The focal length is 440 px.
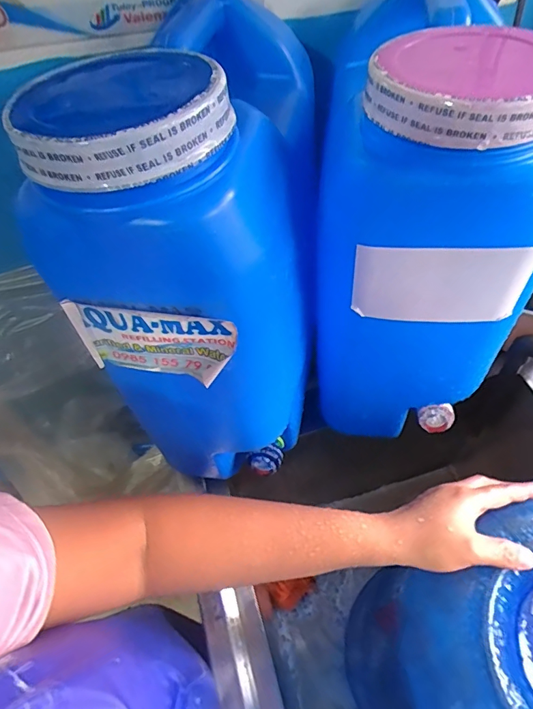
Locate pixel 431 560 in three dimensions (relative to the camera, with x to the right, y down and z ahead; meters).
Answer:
(0.131, 0.163, 0.352)

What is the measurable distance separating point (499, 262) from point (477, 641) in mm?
276

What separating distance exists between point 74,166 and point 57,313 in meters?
0.50

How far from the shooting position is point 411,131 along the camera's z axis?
0.25 meters

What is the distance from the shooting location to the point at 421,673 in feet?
1.10

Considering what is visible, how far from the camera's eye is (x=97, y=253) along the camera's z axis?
0.864 feet

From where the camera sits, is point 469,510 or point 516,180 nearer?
point 516,180

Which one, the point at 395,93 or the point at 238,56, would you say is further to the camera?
the point at 238,56

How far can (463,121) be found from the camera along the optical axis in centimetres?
23.6

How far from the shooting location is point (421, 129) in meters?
0.25

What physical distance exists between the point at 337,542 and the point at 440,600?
9.0cm

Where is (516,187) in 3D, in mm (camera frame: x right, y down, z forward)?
(145, -97, 253)

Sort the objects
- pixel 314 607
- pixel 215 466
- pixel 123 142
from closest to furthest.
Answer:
pixel 123 142 < pixel 215 466 < pixel 314 607

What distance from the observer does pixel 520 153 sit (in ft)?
0.82

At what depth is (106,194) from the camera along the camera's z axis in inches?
8.64

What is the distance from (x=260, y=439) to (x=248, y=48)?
0.35 m

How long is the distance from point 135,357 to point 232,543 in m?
0.17

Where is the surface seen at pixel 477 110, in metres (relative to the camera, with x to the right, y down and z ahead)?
(0.112, -0.130, 0.231)

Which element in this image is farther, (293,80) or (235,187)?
(293,80)

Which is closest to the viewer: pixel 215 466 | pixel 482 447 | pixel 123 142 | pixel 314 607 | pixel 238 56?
pixel 123 142

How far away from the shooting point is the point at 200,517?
366 mm

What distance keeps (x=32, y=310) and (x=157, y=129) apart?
0.52 metres

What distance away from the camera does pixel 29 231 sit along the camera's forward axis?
27.7 cm
